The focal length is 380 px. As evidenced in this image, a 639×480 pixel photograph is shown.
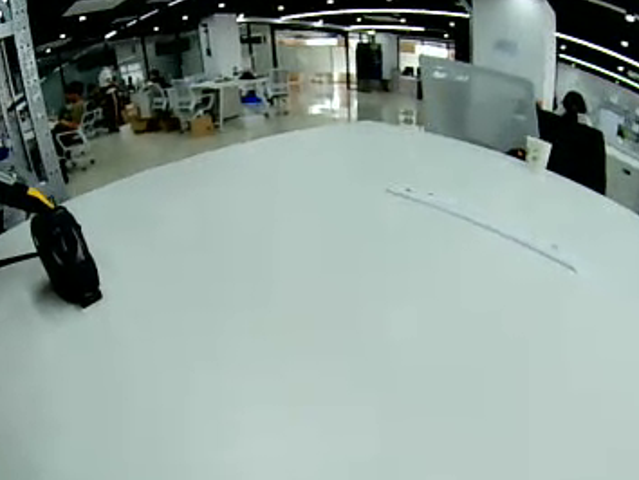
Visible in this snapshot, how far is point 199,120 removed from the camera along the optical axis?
440.0cm

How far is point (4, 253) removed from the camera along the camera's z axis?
1.425ft

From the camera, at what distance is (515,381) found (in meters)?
0.236

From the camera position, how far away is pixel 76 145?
4250 mm

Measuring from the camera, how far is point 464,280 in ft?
1.129

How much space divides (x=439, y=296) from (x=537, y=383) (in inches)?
4.48

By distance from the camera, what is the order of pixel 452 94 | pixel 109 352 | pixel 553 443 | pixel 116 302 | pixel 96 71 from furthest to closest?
pixel 96 71, pixel 452 94, pixel 116 302, pixel 109 352, pixel 553 443

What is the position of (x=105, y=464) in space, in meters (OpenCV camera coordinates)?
(-0.120, 0.124, 0.163)

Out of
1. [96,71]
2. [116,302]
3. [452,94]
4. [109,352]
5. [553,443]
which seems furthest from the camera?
[96,71]

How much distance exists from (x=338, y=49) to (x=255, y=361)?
20.562 ft

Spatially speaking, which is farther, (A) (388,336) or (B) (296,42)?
(B) (296,42)

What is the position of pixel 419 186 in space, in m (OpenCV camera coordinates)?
(0.152, -0.085, 0.567)

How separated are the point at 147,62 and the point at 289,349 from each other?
258.00 inches

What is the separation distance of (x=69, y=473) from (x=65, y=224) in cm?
26.1

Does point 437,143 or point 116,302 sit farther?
point 437,143

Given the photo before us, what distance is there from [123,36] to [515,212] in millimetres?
6522

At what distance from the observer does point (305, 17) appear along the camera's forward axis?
18.480 feet

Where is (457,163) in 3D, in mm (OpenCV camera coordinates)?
(268, -158, 703)

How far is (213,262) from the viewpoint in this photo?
36.1 centimetres

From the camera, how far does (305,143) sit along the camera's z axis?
771 millimetres

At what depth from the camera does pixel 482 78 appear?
114.6cm

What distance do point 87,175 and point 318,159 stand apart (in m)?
3.461

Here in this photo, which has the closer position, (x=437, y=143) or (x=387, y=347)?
(x=387, y=347)
